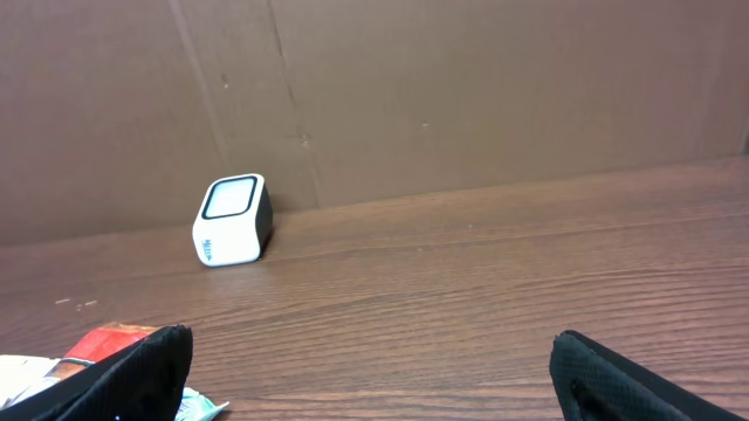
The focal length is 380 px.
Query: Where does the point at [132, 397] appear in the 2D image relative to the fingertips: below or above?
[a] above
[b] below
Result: b
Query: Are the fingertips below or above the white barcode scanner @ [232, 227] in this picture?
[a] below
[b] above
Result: a
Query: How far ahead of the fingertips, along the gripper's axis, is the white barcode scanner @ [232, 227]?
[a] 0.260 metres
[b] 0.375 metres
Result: b
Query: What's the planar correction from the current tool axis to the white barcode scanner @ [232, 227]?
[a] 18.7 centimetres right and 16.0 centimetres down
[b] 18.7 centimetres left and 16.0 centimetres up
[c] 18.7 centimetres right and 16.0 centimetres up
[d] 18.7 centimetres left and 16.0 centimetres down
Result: d
